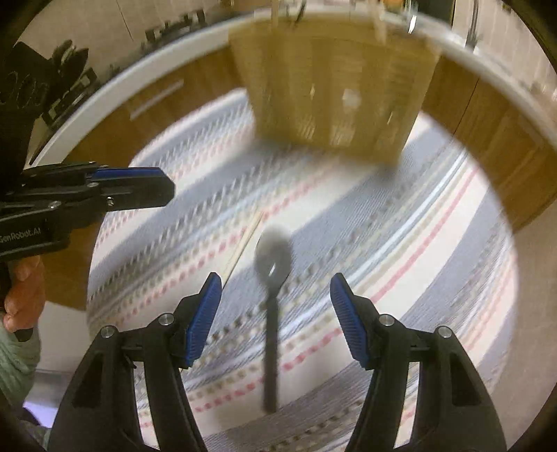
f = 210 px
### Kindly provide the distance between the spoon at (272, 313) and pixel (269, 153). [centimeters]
17.9 cm

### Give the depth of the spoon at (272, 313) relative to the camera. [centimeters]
17.4 cm

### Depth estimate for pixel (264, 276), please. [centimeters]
19.0 cm

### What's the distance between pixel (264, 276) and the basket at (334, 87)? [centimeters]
18.2 cm

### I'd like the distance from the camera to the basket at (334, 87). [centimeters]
15.5 cm

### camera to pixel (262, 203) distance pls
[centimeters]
22.1 cm

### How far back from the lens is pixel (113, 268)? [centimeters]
21.5 cm

